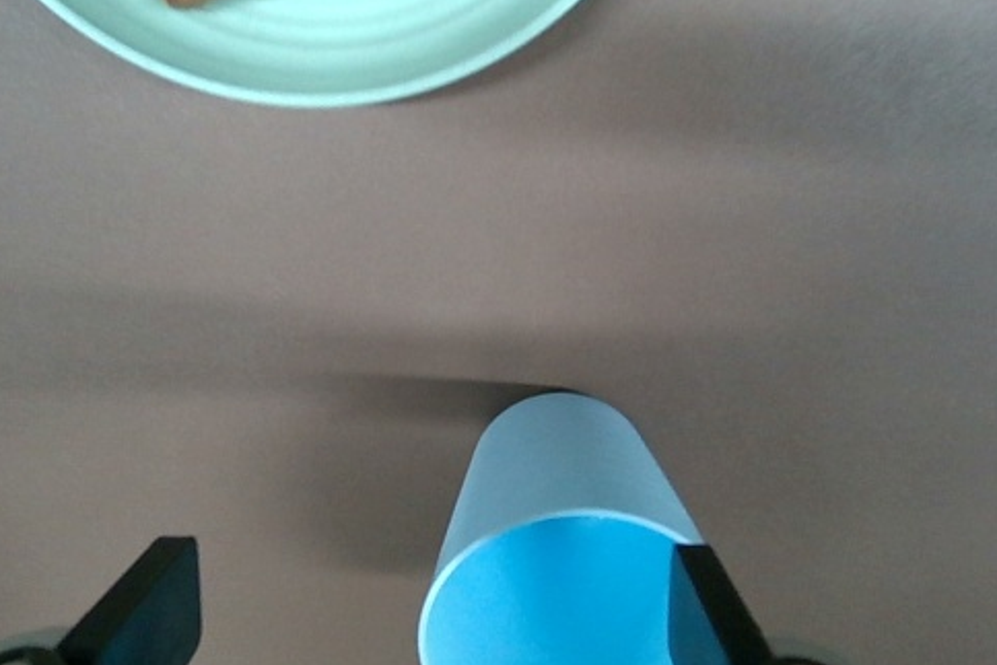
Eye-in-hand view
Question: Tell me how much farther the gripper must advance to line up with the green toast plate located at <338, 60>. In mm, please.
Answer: 61 mm

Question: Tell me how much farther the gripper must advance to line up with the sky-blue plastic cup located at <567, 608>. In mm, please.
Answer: 80 mm

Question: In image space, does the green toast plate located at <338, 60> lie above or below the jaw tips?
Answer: above

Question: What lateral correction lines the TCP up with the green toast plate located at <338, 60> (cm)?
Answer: 3.0 cm to the left

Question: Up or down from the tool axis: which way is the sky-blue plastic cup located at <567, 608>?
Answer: down

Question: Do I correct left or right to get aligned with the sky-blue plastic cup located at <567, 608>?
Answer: right

